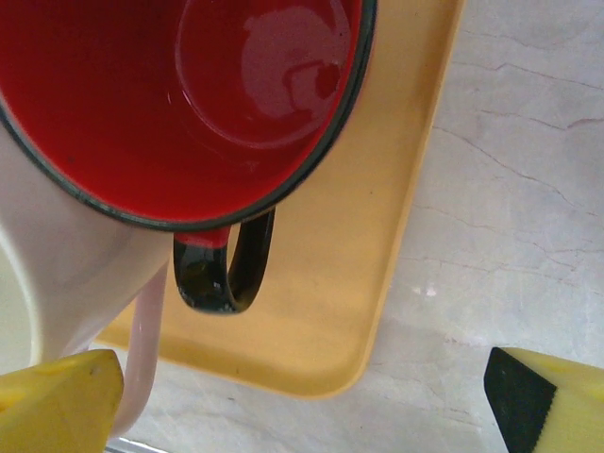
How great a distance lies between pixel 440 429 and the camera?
7.67 inches

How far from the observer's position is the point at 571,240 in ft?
0.495

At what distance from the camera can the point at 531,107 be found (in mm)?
138

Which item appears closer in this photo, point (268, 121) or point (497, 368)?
point (497, 368)

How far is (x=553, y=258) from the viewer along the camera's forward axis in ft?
0.507

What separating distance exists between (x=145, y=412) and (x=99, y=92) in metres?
0.207

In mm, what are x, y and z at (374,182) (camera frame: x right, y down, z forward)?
(32, -19, 155)

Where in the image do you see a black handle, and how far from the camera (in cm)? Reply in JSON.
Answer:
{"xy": [224, 270], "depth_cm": 9.6}

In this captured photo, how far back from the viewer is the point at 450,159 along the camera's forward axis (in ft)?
0.491

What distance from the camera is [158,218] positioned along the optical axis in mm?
85

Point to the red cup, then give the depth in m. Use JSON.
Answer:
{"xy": [190, 94], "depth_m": 0.148}

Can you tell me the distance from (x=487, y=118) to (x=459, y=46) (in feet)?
0.095

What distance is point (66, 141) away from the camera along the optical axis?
0.092 meters

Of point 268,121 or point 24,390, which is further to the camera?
point 268,121

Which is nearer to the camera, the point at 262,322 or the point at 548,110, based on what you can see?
the point at 548,110

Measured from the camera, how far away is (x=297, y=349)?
0.189 m

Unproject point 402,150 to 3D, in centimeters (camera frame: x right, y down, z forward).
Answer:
(4.2, -3.1, 14.7)

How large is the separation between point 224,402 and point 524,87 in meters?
0.218

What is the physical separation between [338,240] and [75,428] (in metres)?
0.116
